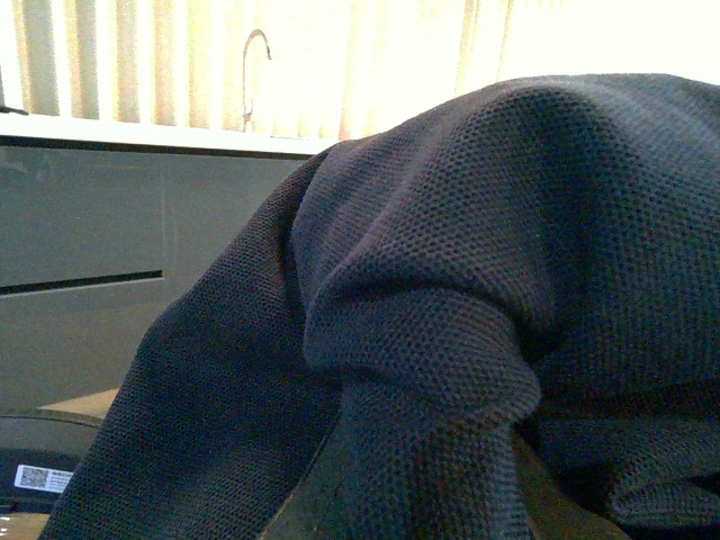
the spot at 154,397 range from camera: 104 mm
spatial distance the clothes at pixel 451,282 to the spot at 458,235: 7 mm
